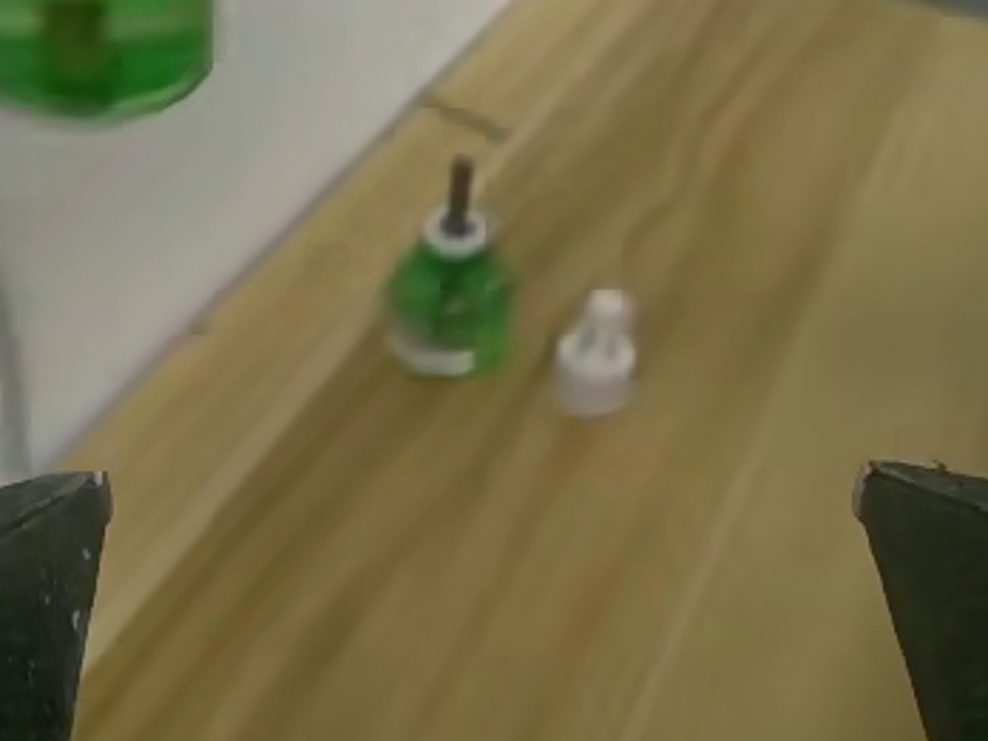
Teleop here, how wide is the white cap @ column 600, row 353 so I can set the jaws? about 2.6 centimetres
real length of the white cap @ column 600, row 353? about 4.1 centimetres
